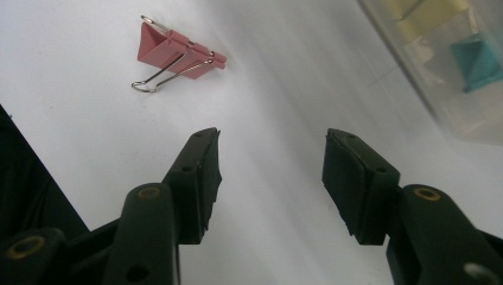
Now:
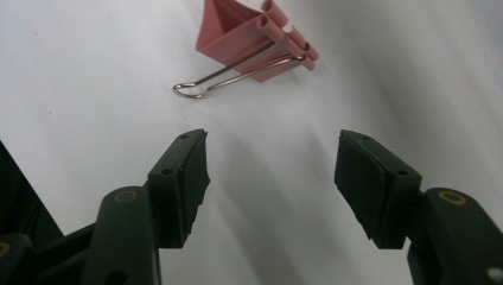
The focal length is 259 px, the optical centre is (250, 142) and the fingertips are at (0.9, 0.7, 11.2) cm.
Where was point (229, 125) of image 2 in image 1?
[180, 113]
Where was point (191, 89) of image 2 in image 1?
[145, 85]
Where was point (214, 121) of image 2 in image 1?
[168, 110]
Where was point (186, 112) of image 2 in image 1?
[146, 103]
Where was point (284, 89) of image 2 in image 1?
[210, 84]
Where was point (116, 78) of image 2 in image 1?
[93, 80]
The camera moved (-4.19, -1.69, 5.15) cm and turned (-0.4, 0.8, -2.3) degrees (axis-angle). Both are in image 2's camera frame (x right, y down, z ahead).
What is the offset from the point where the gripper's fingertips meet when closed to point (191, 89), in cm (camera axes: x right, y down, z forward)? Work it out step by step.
Match in image 1: (145, 85)
Lens distortion: small
Without the rotation = (145, 85) rotated by (0.4, -0.8, 2.3) degrees = (143, 78)
Parallax in x = 143 − 191 = -48 px
Pixels from centre = 143 − 250 = -107 px
Depth = (focal length × move right − pixels from centre × move ahead) / parallax = (259 × (-4.19) − (-107) × 5.15) / (-48) = (-1085.21 − (-551.05)) / (-48) = -534.16 / (-48) = 11.1 cm
Right of the camera = (x − centre x) × depth / focal length = (191 − 250) × 11.1 / 259 = -2.5 cm
Down from the camera = (y − centre y) × depth / focal length = (89 − 142) × 11.1 / 259 = -2.3 cm
Offset = (right, down, depth) − fingertips = (-2.5, -2.3, 11.1) − (0.9, 0.7, 11.2) = (-3.4, -3.0, -0.1) cm
If I closed now, would that point be between the fingertips? no
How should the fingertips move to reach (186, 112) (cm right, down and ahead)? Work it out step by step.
Match in image 1: (146, 103)
Lens distortion: small
Without the rotation = (146, 103) rotated by (0.4, -0.8, 2.3) degrees = (143, 97)
Parallax in x = 143 − 186 = -43 px
Pixels from centre = 143 − 250 = -107 px
Depth = (focal length × move right − pixels from centre × move ahead) / parallax = (259 × (-4.19) − (-107) × 5.15) / (-43) = (-1085.21 − (-551.05)) / (-43) = -534.16 / (-43) = 12.4 cm
Right of the camera = (x − centre x) × depth / focal length = (186 − 250) × 12.4 / 259 = -3.1 cm
Down from the camera = (y − centre y) × depth / focal length = (112 − 142) × 12.4 / 259 = -1.4 cm
Offset = (right, down, depth) − fingertips = (-3.1, -1.4, 12.4) − (0.9, 0.7, 11.2) = (-4.0, -2.1, 1.2) cm
If I closed now, would that point be between the fingertips? no
